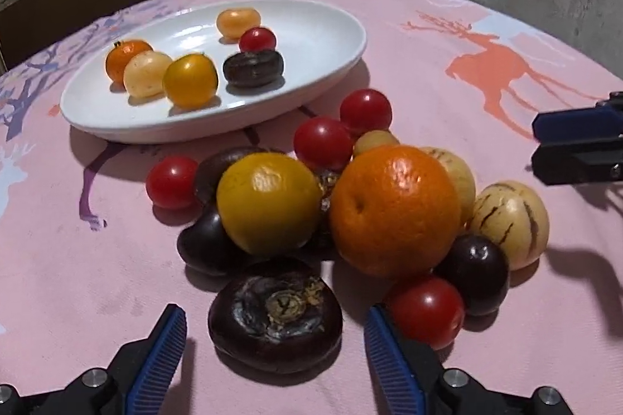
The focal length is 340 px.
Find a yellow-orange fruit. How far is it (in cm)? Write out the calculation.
Pixel: (270, 204)
Edges: (222, 223), (319, 181)
Apparent size = sqrt((319 - 222)**2 + (223 - 181)**2) = 106 px
Physical size ~ 3.7 cm
Distance from the camera = focal length * physical size / apparent size = 340 * 3.7 / 106 = 11.9 cm
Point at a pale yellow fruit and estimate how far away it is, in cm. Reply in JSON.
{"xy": [147, 74], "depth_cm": 23.0}
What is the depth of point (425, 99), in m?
0.220
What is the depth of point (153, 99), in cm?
24.7
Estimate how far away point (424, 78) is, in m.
0.239
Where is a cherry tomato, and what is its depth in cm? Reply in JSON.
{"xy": [257, 39], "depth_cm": 25.4}
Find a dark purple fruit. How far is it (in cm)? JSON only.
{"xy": [275, 315], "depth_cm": 11.3}
